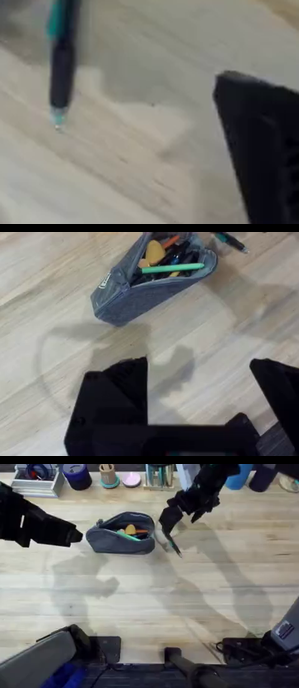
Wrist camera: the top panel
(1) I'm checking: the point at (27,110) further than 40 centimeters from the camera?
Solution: no
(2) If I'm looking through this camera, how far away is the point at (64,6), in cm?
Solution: approximately 26.0 centimeters
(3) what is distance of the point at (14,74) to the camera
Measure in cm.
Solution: approximately 28.9 centimeters
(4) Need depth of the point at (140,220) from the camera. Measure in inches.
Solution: approximately 13.1 inches
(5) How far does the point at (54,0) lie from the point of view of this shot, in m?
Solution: approximately 0.263 meters
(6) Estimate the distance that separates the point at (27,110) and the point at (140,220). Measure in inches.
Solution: approximately 3.7 inches
